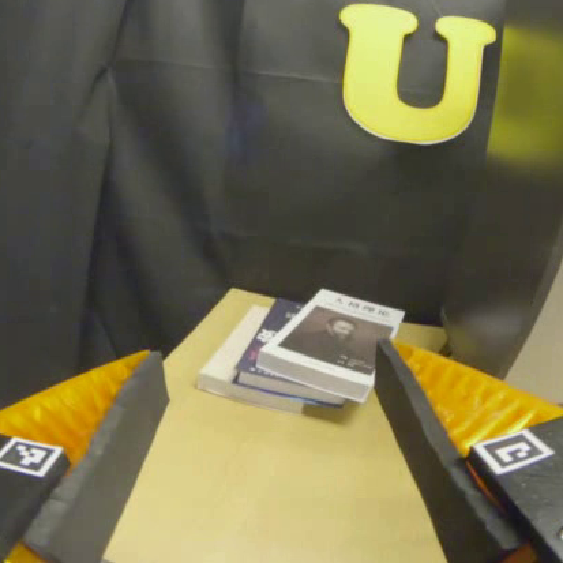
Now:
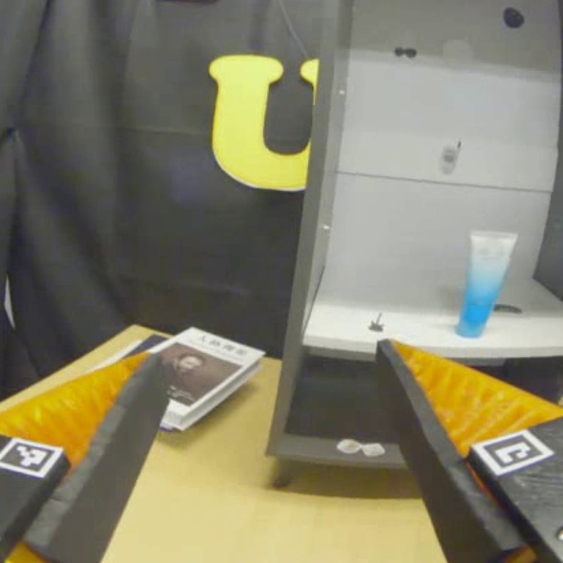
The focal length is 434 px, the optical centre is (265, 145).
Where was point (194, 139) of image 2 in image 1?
[322, 87]
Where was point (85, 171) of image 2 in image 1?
[192, 117]
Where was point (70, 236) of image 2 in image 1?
[167, 190]
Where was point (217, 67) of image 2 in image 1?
[348, 15]
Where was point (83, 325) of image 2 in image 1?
[176, 290]
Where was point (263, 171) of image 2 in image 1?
[397, 123]
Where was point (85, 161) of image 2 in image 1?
[193, 107]
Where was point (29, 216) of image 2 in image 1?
[120, 166]
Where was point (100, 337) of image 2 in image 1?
[196, 305]
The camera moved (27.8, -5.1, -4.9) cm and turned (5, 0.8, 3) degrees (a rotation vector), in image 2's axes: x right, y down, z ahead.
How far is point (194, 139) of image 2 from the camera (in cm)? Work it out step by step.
Same point in image 1: (322, 87)
Lens distortion: too large to triangulate
Estimated depth ≈ 101.8 cm
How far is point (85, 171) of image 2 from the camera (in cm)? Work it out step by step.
Same point in image 1: (192, 117)
Lens distortion: too large to triangulate
Estimated depth ≈ 104.8 cm
